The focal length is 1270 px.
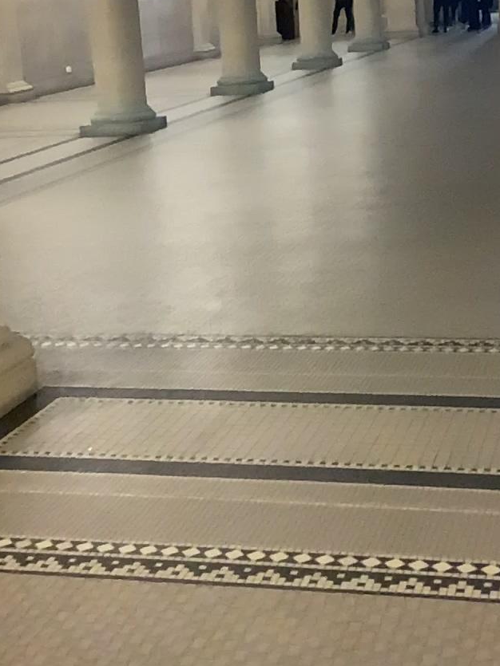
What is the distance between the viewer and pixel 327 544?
3.53 meters

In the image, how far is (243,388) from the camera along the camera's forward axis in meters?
4.81

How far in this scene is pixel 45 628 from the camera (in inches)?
126

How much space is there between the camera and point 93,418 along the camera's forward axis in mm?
4654

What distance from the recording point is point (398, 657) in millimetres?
2937

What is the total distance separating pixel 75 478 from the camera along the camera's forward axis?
416 cm

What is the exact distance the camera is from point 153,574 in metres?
3.44

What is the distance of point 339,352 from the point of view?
501cm
